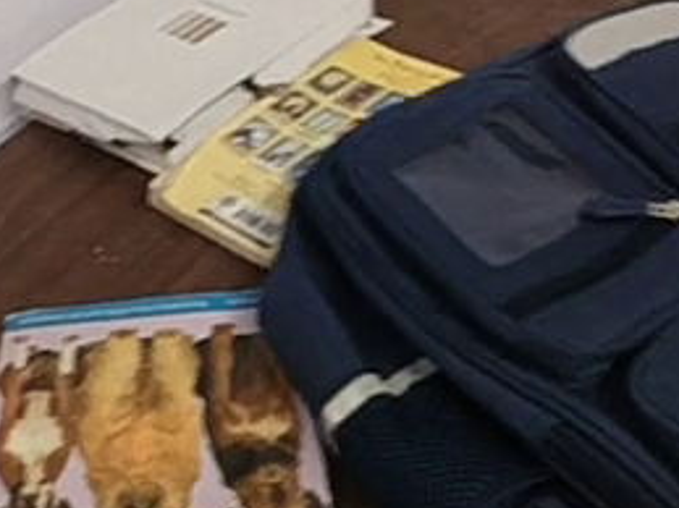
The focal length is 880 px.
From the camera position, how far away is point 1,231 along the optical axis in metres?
0.502

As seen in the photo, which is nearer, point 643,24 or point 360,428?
point 360,428

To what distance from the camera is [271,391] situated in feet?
1.298

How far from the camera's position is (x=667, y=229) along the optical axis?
1.231 feet

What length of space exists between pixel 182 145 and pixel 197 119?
20 mm

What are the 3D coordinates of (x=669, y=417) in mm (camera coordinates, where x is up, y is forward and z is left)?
(-56, 286, -114)

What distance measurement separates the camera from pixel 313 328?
1.199 feet

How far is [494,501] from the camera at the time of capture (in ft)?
0.983

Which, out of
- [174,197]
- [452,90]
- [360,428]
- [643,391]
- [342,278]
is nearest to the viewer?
[643,391]

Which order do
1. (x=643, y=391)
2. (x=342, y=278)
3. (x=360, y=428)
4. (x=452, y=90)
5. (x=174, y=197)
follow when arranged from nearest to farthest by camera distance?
(x=643, y=391) → (x=360, y=428) → (x=342, y=278) → (x=452, y=90) → (x=174, y=197)

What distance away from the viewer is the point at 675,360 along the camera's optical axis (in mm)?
310

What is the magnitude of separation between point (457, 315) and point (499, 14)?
35.8cm

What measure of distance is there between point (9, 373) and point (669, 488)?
301 mm

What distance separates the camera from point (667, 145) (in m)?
0.394

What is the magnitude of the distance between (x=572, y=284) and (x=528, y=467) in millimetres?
89

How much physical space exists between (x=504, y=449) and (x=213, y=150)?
0.280 metres

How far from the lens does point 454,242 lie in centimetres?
37.6

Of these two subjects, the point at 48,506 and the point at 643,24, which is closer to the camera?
the point at 48,506

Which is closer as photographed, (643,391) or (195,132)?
(643,391)

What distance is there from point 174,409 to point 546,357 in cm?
16.8

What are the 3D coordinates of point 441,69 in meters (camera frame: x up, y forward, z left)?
(0.121, 0.569, -0.065)

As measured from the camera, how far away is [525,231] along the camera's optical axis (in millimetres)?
381

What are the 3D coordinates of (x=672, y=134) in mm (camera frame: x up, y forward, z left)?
(59, 397, -157)
